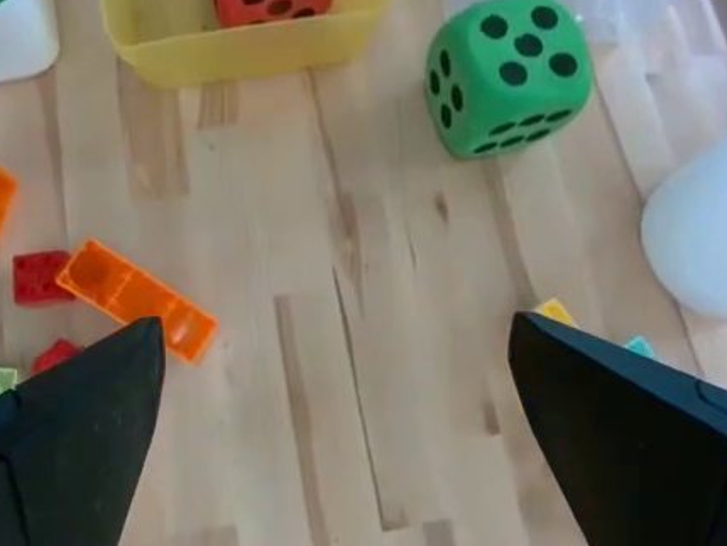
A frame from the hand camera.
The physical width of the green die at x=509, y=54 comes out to 10cm.
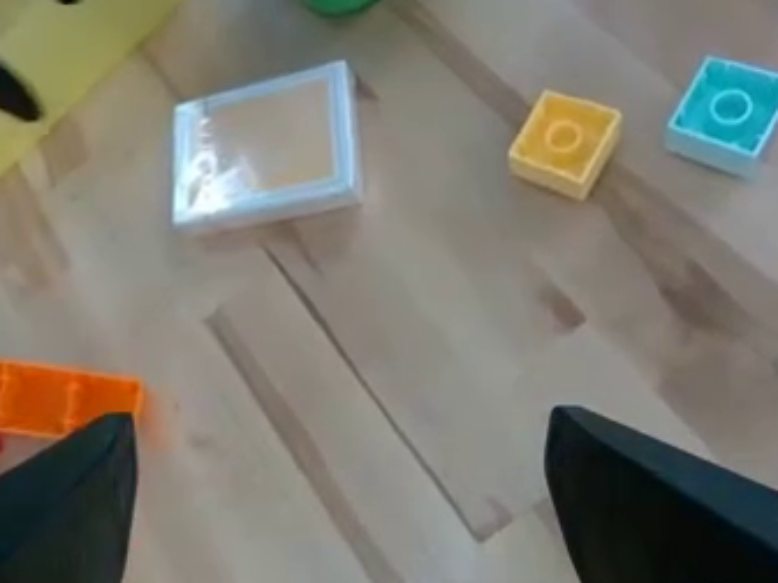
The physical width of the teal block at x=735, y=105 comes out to 3cm.
